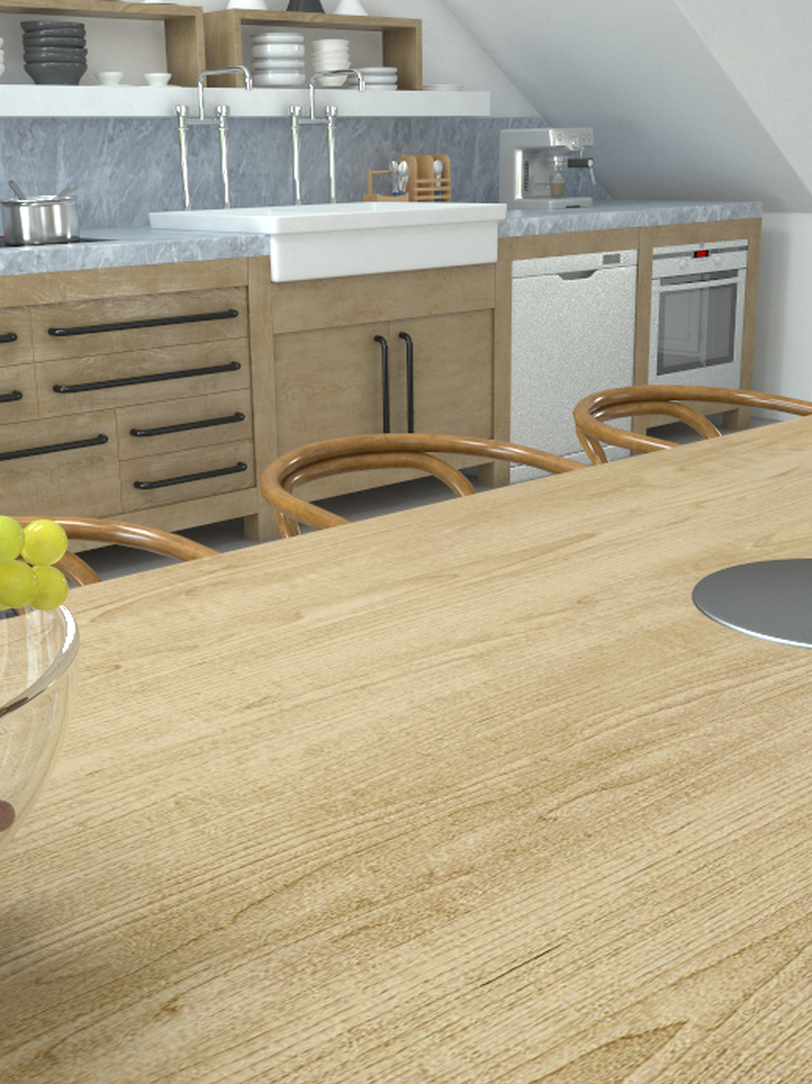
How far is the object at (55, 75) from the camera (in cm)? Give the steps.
Edge pixels: (24, 68), (86, 70)
Real span ≈ 20.5 cm
Span in the image = √((86 − 24)² + (70 − 68)²) = 62 px
Focal length ≈ 1390 px
Depth = focal length × real span ÷ span in the image = 1390 × 20.5 ÷ 62 = 459.6 cm
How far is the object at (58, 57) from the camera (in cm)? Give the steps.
Edge pixels: (22, 54), (86, 59)
Real span ≈ 21.0 cm
Span in the image = √((86 − 22)² + (59 − 54)²) = 64 px
Depth = focal length × real span ÷ span in the image = 1390 × 21.0 ÷ 64 = 456.1 cm
